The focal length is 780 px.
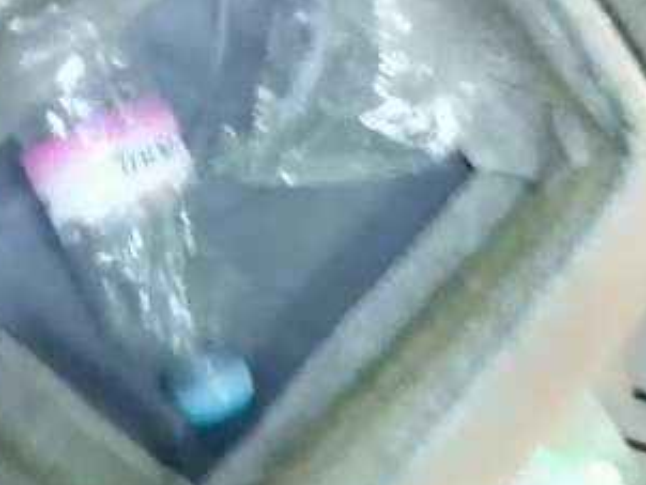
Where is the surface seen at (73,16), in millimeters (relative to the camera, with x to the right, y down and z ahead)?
(-83, -80, 250)

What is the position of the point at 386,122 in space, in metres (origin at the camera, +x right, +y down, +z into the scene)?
(0.029, -0.055, 0.353)

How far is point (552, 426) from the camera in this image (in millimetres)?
409

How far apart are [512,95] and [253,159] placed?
128 mm

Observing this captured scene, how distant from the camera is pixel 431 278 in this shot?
14.22 inches

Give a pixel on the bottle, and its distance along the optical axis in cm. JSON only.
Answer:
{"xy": [133, 253], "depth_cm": 26.5}

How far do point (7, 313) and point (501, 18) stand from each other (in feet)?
0.805

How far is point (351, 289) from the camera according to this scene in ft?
1.142

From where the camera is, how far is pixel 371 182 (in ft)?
1.157

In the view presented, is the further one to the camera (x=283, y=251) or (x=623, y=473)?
(x=623, y=473)

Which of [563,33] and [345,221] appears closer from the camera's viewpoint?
[563,33]

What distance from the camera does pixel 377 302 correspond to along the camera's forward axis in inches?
13.86

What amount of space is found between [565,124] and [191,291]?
7.46 inches

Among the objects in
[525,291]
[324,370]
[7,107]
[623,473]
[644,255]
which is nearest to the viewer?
[7,107]

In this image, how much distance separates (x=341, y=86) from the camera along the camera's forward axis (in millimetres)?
345

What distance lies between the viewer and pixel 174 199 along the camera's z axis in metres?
0.272

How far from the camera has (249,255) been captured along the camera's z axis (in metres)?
0.329

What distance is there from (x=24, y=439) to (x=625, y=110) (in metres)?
0.288
